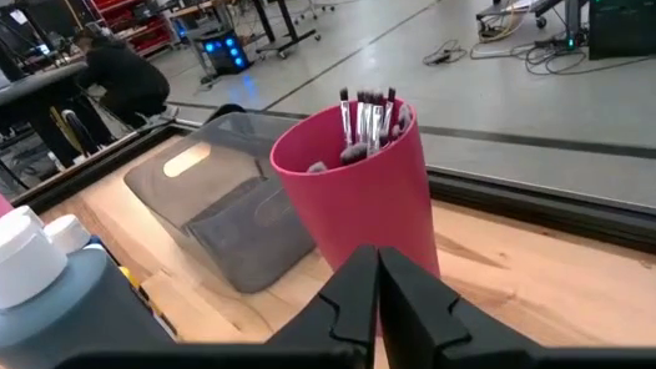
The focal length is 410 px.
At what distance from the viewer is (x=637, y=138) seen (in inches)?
63.23

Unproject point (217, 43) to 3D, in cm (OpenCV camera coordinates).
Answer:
(-121.9, -156.6, 457.7)

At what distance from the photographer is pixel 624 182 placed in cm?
143.6

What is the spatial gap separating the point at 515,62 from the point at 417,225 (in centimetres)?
273.1

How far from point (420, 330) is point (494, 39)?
11.064ft

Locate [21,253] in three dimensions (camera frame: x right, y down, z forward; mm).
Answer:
(-116, 26, 157)

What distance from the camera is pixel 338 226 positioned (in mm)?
197

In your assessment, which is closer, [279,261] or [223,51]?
[279,261]

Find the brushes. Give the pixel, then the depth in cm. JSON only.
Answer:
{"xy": [368, 119], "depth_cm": 21.2}

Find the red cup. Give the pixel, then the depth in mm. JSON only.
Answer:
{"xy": [362, 190], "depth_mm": 183}

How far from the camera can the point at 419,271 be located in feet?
0.28

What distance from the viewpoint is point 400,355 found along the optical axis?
0.08 meters

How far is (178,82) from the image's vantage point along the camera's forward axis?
518.0 centimetres

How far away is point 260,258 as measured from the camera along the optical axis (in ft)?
1.02

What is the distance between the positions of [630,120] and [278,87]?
269.3cm

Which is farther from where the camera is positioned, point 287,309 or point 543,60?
point 543,60

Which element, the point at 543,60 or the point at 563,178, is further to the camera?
the point at 543,60

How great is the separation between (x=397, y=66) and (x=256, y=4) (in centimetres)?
217.0

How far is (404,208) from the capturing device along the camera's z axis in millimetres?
195
